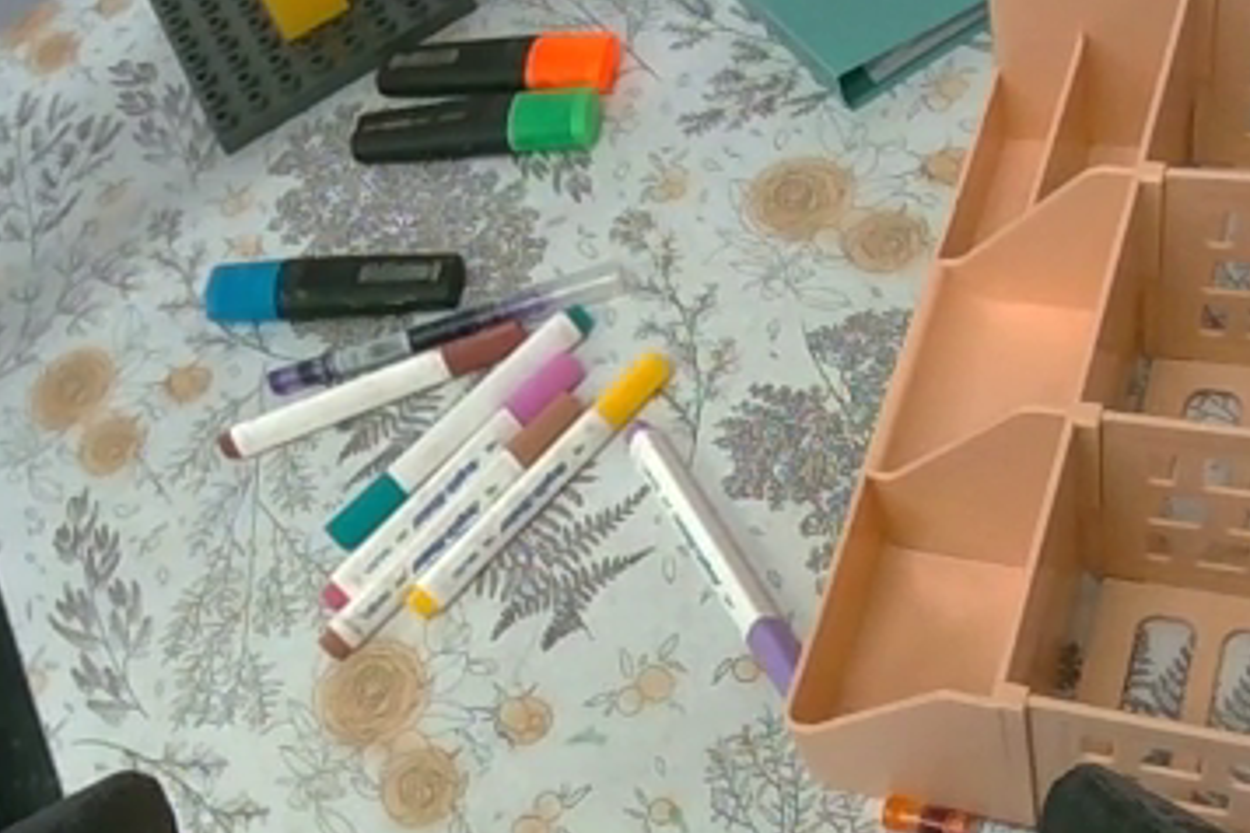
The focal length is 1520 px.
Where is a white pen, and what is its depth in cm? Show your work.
Position in the image: (561, 460)
Edge pixels: (414, 610), (667, 358)
Size in the image = √((667 - 414)² + (610 - 358)²) = 357 px
Real size ≈ 12.4 cm
Distance = focal length · real size / size in the image = 1520 · 12.4 / 357 = 52.8 cm
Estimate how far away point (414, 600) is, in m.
0.513
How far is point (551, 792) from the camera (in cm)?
47.3
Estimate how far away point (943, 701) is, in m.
0.360
